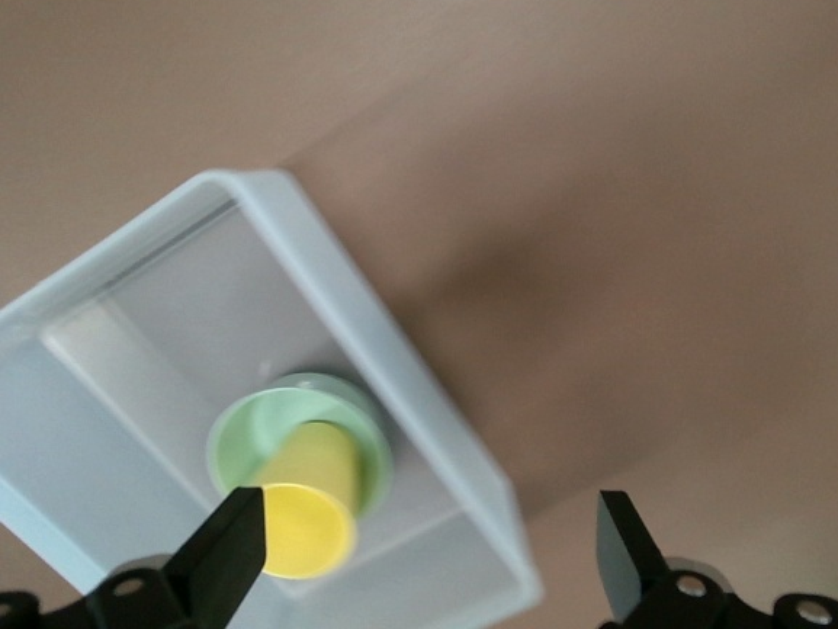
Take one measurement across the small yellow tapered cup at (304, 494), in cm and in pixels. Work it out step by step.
Physical size: about 10.4 cm
Edge pixels: (304, 423), (304, 575)
Size in the image = 575 - 423 = 152 px
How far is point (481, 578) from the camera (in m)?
0.412
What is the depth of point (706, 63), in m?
0.351
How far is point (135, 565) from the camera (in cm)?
10.8
